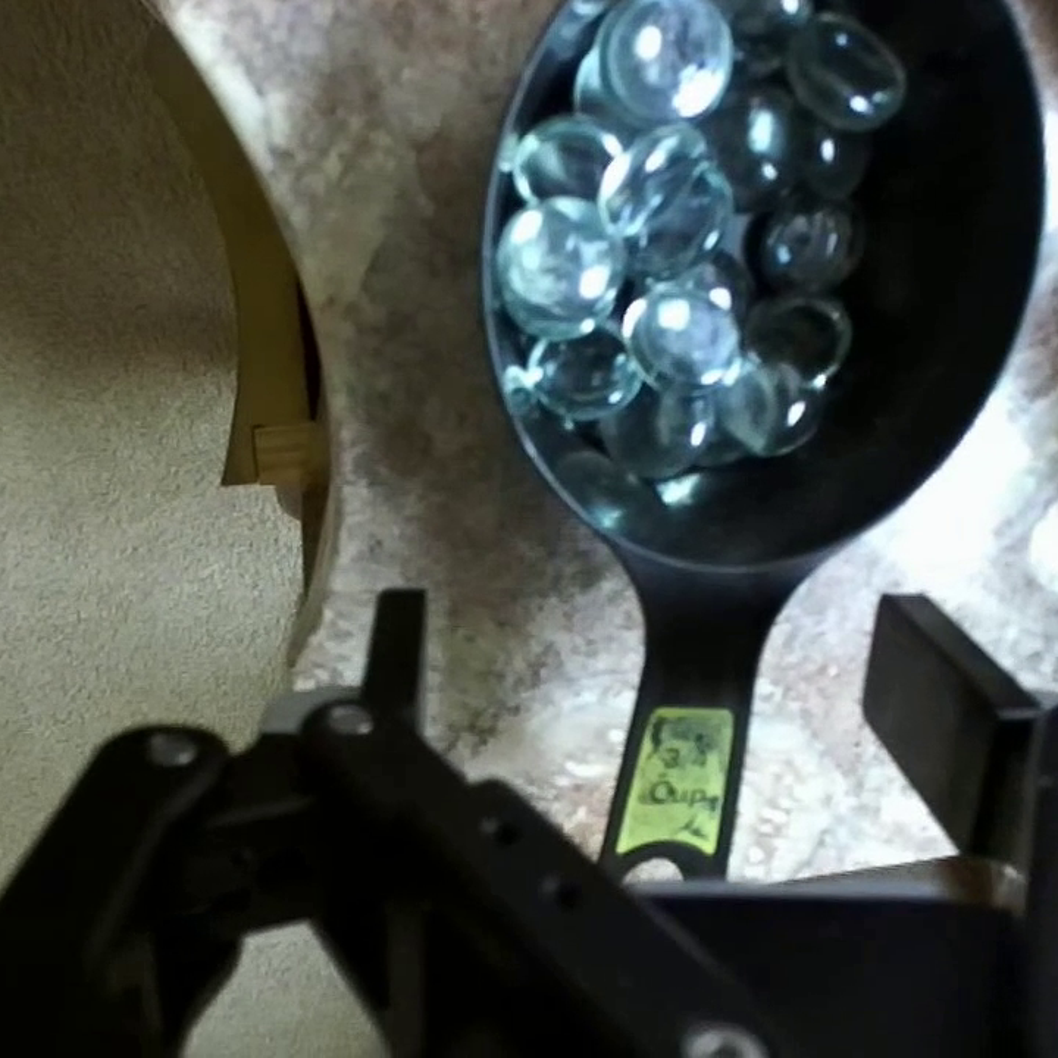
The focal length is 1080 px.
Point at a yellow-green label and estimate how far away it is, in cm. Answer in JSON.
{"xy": [679, 781], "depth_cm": 17.2}
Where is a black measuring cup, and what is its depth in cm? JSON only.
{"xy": [717, 534], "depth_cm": 17.0}
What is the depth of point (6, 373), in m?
0.708
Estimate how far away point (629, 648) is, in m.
0.206
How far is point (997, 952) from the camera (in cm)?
8.8
